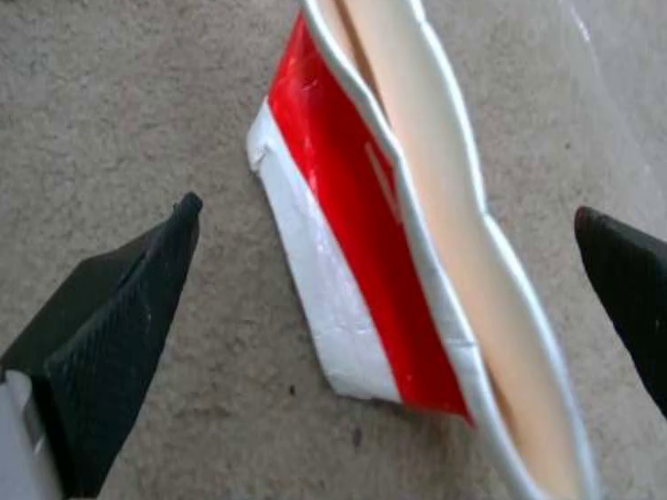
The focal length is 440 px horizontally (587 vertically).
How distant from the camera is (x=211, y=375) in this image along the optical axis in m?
0.142

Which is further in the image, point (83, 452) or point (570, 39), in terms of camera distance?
point (570, 39)

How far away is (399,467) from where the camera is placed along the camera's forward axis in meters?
0.150

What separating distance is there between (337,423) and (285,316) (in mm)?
33

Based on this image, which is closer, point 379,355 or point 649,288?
point 649,288

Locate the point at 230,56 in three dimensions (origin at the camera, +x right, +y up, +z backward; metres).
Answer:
(-0.044, 0.063, -0.190)

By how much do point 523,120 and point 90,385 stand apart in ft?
0.831

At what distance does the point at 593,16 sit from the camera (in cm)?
34.5

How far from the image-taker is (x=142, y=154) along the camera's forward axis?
0.160 metres

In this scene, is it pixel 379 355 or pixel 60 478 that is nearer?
pixel 60 478

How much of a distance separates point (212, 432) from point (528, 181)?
0.195 meters

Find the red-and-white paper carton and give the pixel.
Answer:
[373, 262]

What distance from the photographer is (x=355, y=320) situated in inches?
5.83

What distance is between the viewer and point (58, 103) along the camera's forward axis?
155mm

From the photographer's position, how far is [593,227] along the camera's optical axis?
10.6 centimetres

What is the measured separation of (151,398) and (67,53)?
0.332ft

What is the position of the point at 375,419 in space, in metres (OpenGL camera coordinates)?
(0.015, -0.044, -0.154)

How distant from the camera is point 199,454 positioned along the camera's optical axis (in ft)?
0.436
